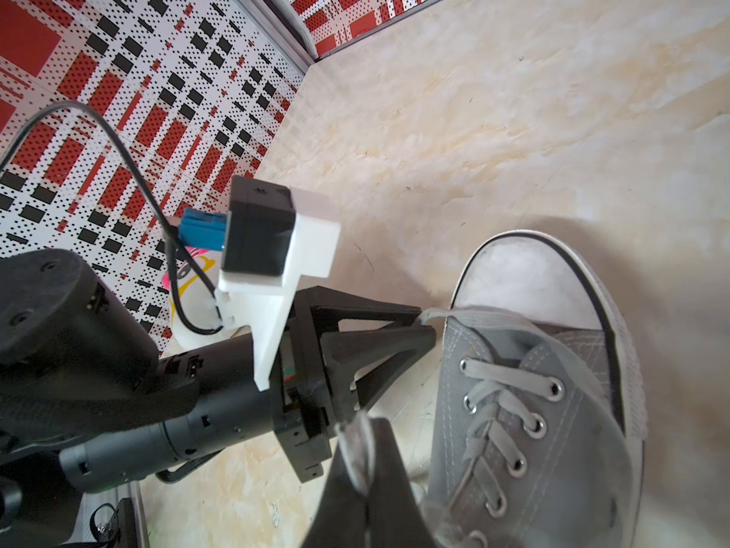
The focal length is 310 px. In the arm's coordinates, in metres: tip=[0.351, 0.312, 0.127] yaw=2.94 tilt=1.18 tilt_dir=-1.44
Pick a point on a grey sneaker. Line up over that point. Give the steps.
Grey sneaker: at (540, 408)
Going straight down, the gripper lands at: (463, 463)
Error right in the image ~ 0.038 m
Error up in the image ~ 0.018 m
Image right, in the arm's axes = (cos(yaw), sin(yaw)) = (cos(2.94), sin(2.94)) = (-0.980, 0.200)
Image up, in the arm's axes = (-sin(yaw), cos(yaw)) = (-0.200, -0.980)
Move = error right * image right + error up * image up = 0.038 * (-0.980, 0.200) + 0.018 * (-0.200, -0.980) = (-0.041, -0.010) m
Target = tip + move = (0.351, 0.312) + (-0.041, -0.010) = (0.310, 0.302) m
Length of the move = sqrt((-0.041)**2 + (-0.010)**2) = 0.042 m
Lined up before moving (within 0.02 m)? 0.042 >= 0.02, so no
